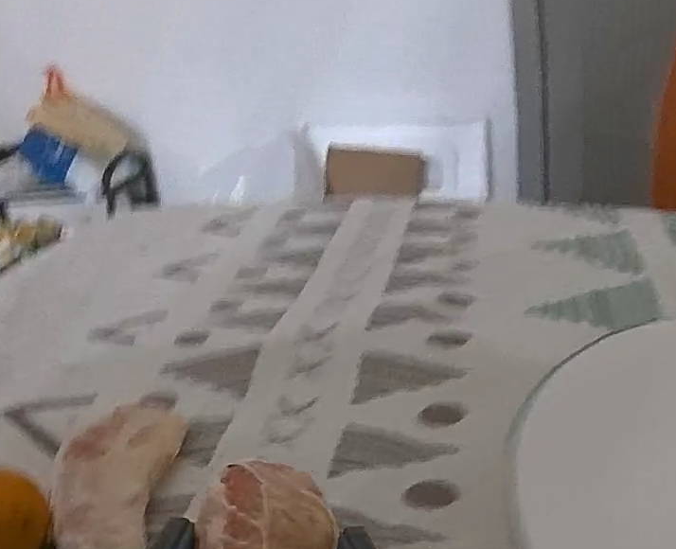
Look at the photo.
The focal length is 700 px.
| the white plate depth from viewpoint | 222 mm. |
| the tablecloth at 253,312 camera range | 381 mm. |
